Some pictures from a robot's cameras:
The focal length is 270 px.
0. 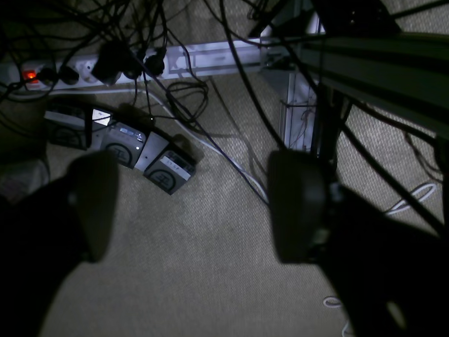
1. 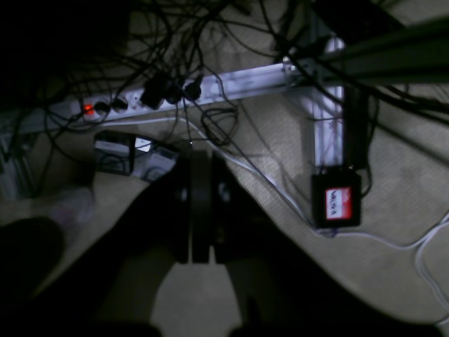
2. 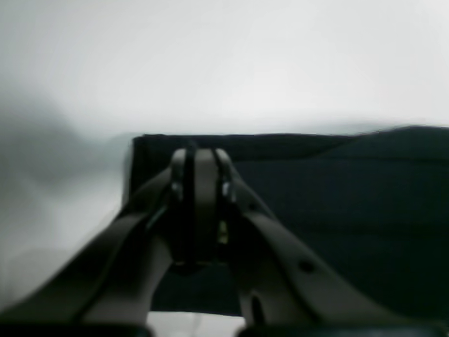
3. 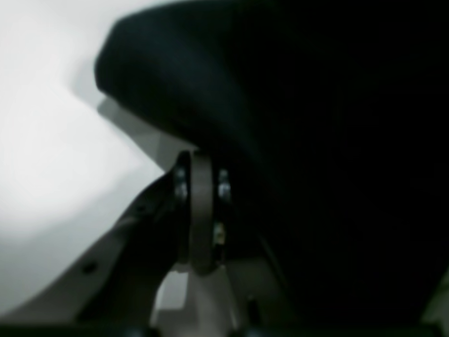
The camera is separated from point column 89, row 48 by 11.1 centimetres.
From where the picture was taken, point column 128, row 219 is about 7.8 centimetres away.
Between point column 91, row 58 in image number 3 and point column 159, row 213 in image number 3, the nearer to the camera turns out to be point column 159, row 213 in image number 3.
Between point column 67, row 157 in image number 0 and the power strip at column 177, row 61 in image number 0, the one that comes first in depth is the power strip at column 177, row 61 in image number 0.
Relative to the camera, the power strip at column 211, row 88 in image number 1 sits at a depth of 55.4 centimetres.
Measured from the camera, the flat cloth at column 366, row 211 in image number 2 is 20.2 centimetres away.
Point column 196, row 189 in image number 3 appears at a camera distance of 9.3 centimetres.
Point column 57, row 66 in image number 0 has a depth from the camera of 44.5 centimetres.
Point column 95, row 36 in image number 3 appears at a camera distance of 11.2 centimetres.
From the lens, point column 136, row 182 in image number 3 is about 11.0 centimetres away.
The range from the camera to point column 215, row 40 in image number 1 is 57.5 centimetres.
